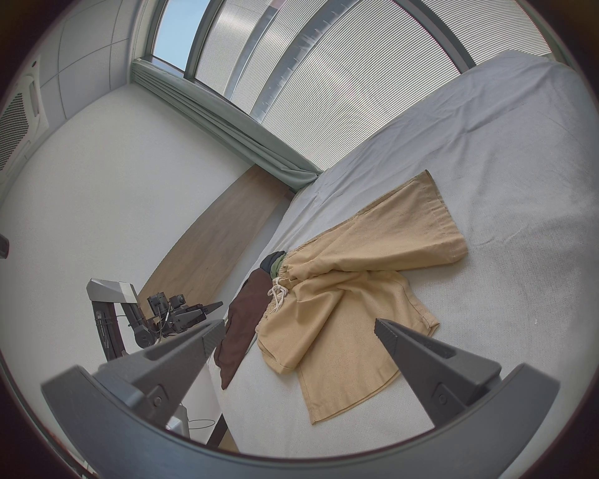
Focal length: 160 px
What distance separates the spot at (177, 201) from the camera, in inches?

Its depth is about 37.3 inches.

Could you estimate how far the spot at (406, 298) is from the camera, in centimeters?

Approximately 18.2 centimeters.

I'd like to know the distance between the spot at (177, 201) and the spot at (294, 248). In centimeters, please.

That's roughly 92.2 centimeters.

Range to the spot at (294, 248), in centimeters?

64.6 centimeters from the camera.

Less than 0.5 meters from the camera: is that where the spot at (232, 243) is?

no

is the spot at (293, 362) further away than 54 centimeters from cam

no

